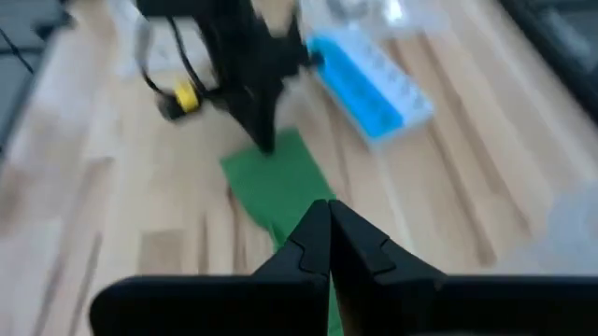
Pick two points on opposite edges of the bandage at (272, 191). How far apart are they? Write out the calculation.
True size ≈ 9.5 cm
Edges: (244, 208), (317, 166)
Size in the image = √((317 - 244)² + (208 - 166)²) = 84 px
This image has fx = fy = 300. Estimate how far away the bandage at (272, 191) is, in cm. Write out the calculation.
Distance from the camera = focal length × true size / size in the image = 300 × 9.5 / 84 = 33.9 cm
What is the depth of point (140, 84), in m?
0.430
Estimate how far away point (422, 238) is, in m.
0.308
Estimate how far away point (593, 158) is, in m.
0.348
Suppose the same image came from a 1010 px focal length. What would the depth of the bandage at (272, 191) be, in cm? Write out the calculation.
Distance from the camera = focal length × true size / size in the image = 1010 × 9.5 / 84 = 114.2 cm
